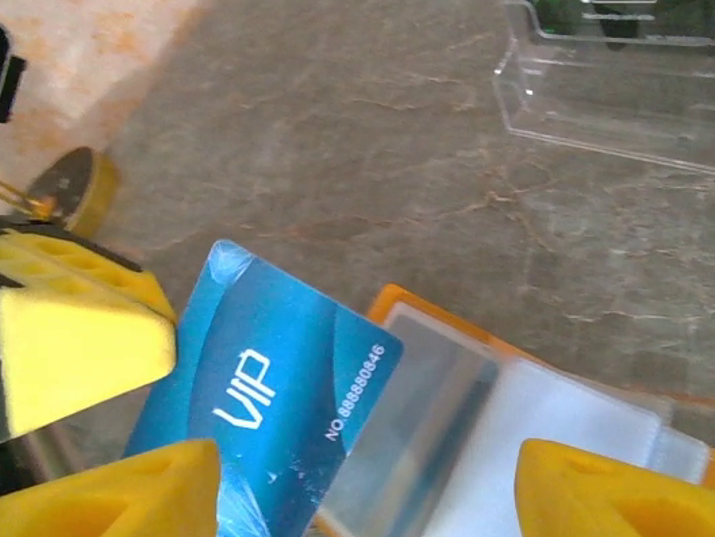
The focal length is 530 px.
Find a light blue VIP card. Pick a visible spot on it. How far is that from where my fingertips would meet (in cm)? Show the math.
Where the fingertips would meet: at (369, 465), depth ~ 9.3 cm
Light blue VIP card: at (279, 378), depth ~ 12.8 cm
Ahead = object depth - fingertip depth = 12.8 - 9.3 = 3.5 cm
Right of the fingertips ~ -2.2 cm
Down from the fingertips ~ -0.8 cm
Distance = sqrt(ahead**2 + right**2 + down**2) = sqrt(3.5**2 + (-2.2)**2 + (-0.8)**2) = 4.2 cm
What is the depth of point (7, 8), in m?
0.531
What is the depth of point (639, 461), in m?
0.165
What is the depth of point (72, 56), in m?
0.582
